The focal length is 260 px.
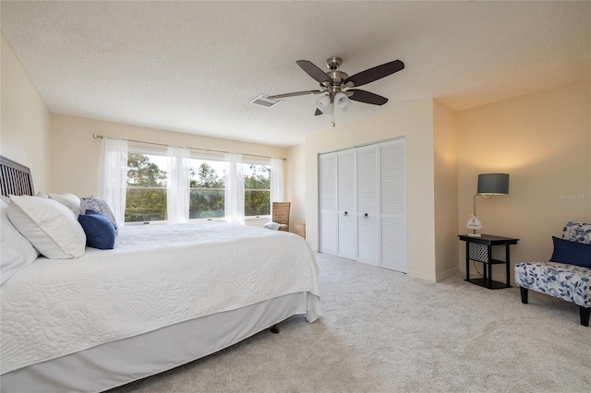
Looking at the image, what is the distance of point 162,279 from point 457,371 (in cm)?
201

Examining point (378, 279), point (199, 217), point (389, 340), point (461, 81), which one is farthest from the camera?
point (199, 217)

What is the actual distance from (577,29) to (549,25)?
0.26 metres

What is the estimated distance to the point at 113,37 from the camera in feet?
7.26

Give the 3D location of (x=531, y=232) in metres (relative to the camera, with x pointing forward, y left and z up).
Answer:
(3.38, -3.07, -0.47)

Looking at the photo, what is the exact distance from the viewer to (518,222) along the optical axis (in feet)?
11.5

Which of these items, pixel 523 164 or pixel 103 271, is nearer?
pixel 103 271

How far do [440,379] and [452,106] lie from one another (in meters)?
3.62

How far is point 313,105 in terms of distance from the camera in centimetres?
379

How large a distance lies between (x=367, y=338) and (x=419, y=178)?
8.01 feet

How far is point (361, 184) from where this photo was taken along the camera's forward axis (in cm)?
459

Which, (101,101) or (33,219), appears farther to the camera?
(101,101)

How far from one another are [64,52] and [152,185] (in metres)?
2.86

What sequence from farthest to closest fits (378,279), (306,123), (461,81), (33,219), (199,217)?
(199,217)
(306,123)
(378,279)
(461,81)
(33,219)

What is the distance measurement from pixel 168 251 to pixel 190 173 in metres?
3.95

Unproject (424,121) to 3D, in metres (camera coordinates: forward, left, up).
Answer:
(3.63, -1.81, 1.05)

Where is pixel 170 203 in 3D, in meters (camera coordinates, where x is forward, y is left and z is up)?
(5.07, 2.44, -0.14)

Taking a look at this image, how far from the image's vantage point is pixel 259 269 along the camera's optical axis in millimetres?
2111

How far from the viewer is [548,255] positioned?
3.25 metres

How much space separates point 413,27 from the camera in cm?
207

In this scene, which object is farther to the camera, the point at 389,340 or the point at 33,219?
the point at 389,340

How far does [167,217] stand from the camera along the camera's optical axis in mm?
5082

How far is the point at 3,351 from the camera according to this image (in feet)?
3.95
